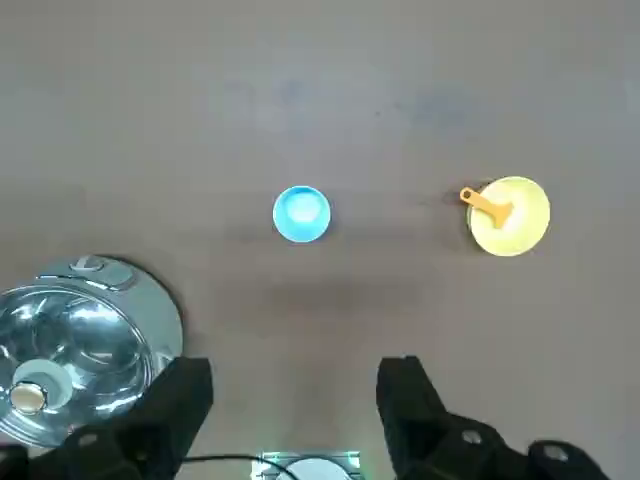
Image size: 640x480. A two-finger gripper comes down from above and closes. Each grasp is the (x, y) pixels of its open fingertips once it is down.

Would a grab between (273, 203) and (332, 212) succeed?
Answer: Yes

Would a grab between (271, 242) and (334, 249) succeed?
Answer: No

